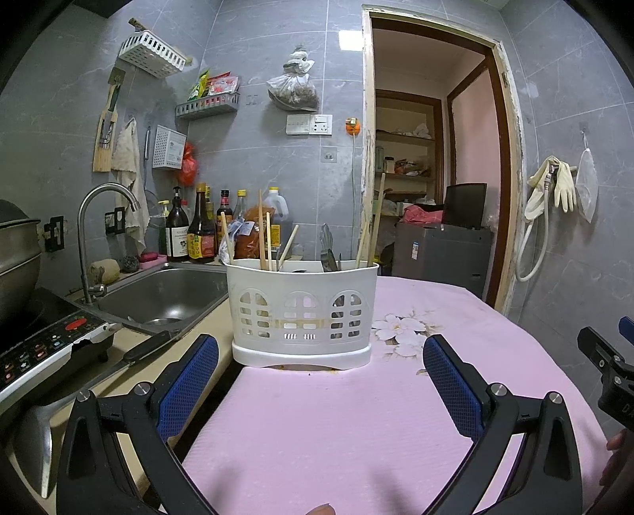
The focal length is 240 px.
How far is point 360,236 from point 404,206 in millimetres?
1285

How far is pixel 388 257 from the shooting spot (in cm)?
179.9

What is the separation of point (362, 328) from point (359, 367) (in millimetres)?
53

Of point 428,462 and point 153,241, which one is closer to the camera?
point 428,462

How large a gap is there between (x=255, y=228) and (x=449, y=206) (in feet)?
4.731

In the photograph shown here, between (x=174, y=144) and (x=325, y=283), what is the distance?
0.814 m

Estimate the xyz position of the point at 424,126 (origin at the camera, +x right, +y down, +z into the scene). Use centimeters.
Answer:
(98.4, -130.6, 182.0)

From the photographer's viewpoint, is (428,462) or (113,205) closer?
(428,462)

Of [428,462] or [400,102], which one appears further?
[400,102]

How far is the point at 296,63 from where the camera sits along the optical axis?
65.2 centimetres

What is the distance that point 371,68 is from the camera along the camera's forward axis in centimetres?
72.1

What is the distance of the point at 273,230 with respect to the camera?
801 mm

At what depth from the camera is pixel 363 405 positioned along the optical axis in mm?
222

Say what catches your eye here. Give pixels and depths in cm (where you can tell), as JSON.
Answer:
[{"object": "induction cooker", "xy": [43, 349]}, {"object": "pink tablecloth", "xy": [337, 427], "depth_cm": 19.2}, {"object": "white plastic utensil holder", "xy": [302, 312], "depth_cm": 26.7}, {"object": "tap", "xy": [82, 234]}, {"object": "spatula", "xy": [91, 380]}, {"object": "steel sink", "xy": [166, 293], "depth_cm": 66.0}]

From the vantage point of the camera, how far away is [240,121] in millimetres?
809

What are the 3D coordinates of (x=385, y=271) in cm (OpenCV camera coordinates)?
(53.0, 3.6, 187.3)

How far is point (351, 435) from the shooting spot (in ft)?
0.596

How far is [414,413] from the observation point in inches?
7.98
